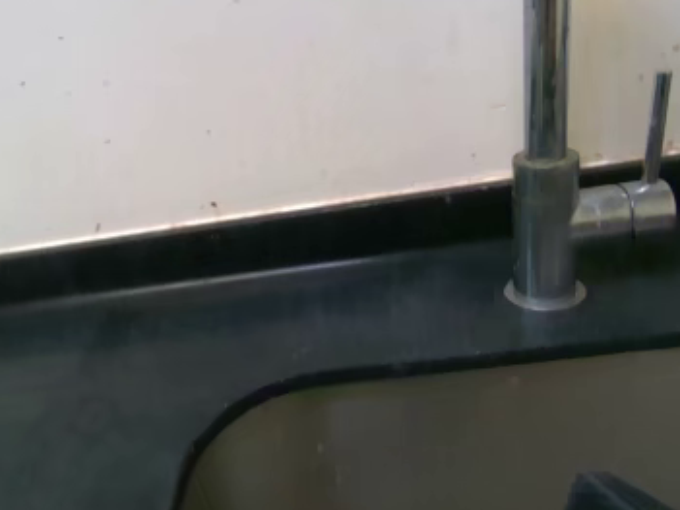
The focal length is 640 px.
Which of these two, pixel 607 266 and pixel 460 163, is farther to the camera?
pixel 460 163

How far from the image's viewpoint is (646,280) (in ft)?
1.447

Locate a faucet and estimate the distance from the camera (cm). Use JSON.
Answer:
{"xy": [543, 128], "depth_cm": 38.8}

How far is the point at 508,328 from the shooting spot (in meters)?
0.408

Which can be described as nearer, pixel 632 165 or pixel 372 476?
pixel 372 476

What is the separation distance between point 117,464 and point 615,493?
0.997 feet

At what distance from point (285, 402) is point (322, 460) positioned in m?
0.051

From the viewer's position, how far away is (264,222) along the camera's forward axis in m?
0.499

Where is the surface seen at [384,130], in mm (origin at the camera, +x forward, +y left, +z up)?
(492, -32, 94)

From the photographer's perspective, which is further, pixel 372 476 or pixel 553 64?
pixel 372 476

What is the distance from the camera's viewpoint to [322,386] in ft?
1.275

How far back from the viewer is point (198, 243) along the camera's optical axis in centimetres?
50.3

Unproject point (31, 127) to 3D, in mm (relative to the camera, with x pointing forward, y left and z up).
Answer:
(472, 242, 101)

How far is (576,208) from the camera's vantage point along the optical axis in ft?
1.330

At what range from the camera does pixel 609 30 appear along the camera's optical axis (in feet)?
1.562

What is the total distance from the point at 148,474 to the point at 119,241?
9.09 inches

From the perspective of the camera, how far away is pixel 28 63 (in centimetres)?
45.4

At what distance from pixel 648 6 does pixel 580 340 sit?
0.247 metres
